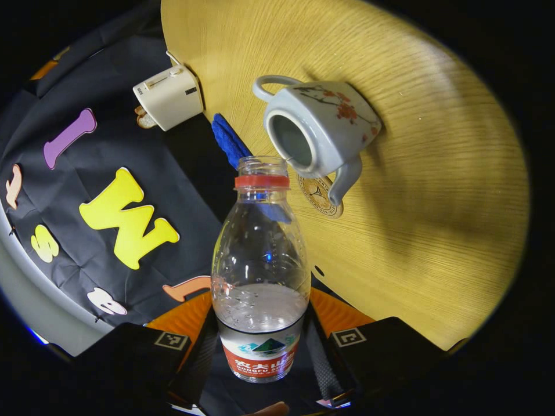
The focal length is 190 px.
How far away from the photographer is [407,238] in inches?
6.15

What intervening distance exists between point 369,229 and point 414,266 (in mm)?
81

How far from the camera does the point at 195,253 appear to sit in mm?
589

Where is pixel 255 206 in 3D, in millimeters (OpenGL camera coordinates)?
(-10, 1, -84)

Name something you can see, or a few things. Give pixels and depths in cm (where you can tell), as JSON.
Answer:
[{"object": "clear water bottle", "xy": [260, 249]}, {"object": "white flowered teapot", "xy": [323, 125], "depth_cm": 8.1}, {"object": "round coaster", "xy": [317, 197]}]

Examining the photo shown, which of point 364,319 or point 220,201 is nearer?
point 364,319

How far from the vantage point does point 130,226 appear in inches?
19.55

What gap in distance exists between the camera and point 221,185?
57.1cm

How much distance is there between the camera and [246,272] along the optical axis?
0.251 feet

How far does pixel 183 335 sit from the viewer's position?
5.7 cm

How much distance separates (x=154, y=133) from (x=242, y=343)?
662 millimetres

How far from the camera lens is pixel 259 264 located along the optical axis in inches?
3.04

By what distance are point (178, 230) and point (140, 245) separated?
0.580ft

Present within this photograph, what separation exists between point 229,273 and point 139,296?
2.865 feet

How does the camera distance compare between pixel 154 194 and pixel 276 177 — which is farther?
pixel 154 194

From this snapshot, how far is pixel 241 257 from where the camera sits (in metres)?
0.078

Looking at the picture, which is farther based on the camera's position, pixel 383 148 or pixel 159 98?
pixel 159 98

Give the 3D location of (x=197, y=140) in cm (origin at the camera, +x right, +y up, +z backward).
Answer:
(-25.9, 25.5, -52.4)
